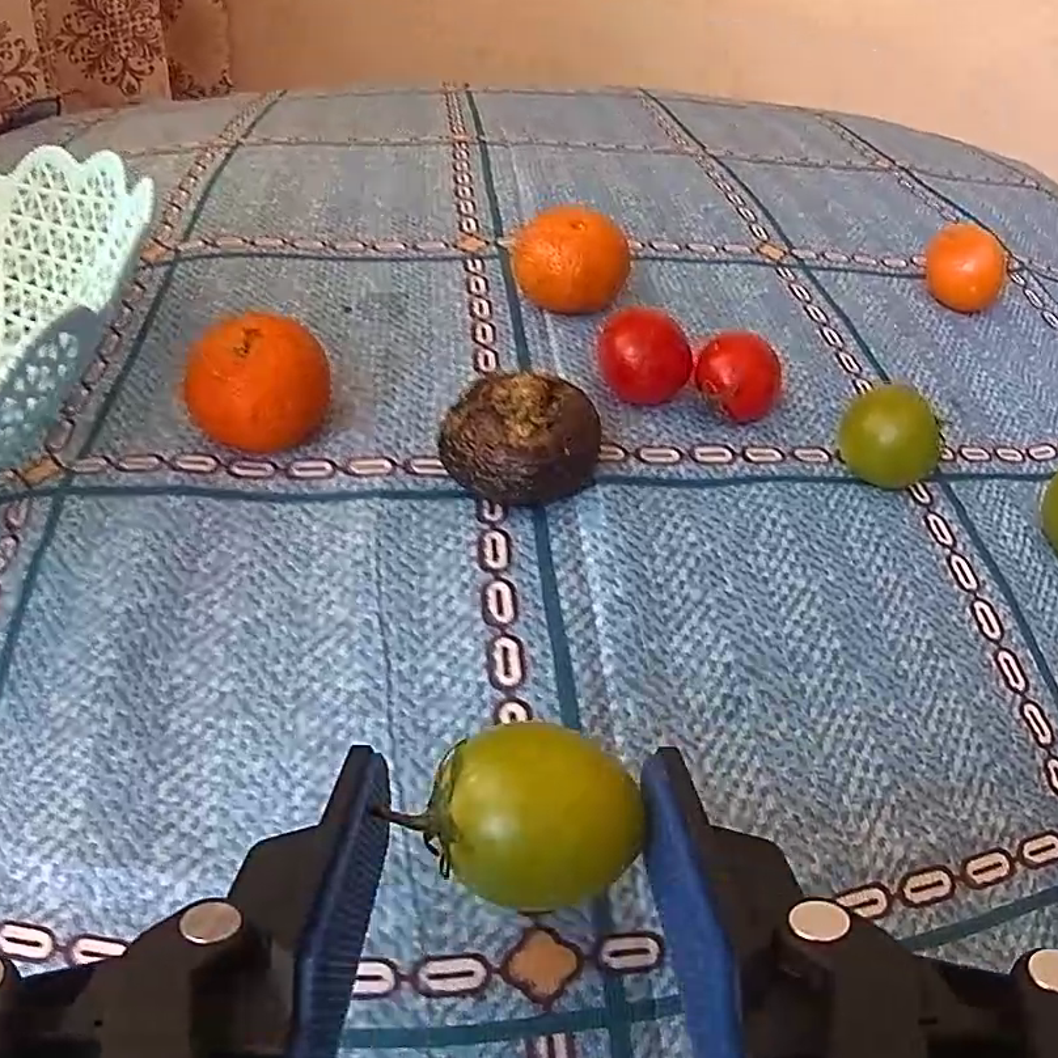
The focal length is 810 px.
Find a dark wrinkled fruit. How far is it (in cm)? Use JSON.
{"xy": [520, 435], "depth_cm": 19.2}
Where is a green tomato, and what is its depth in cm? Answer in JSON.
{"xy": [534, 813], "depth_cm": 10.4}
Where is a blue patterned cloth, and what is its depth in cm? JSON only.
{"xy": [26, 737], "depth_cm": 14.6}
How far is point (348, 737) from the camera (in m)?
0.16
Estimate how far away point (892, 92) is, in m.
0.98
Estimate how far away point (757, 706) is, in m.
0.17
